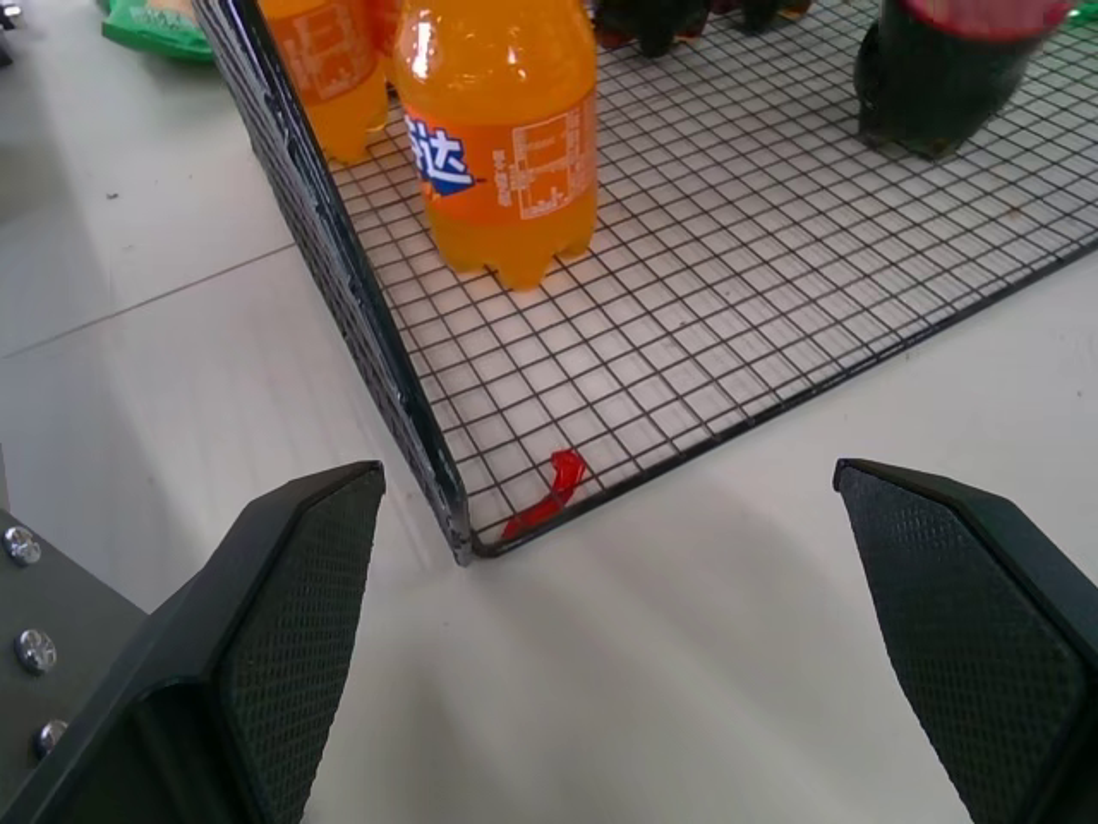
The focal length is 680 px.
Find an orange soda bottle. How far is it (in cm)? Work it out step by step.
Location: (496, 138)
Opposite edges: (410, 145), (596, 145)
Apparent span = 596 - 410 = 186 px
Actual span ≈ 5.9 cm
Depth = focal length · actual span / apparent span = 680 · 5.9 / 186 = 21.6 cm
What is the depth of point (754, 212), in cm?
26.7
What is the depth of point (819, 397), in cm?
20.7
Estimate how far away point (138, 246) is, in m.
0.278
